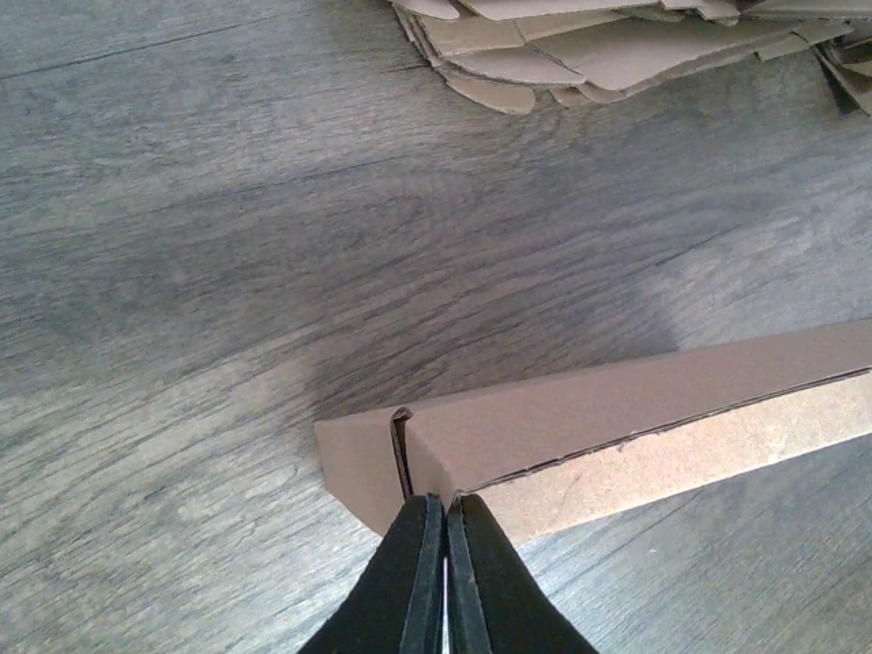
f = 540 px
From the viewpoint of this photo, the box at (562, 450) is 10.8 centimetres away.
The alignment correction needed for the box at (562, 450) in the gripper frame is 2.4 centimetres right and 0.5 centimetres up.
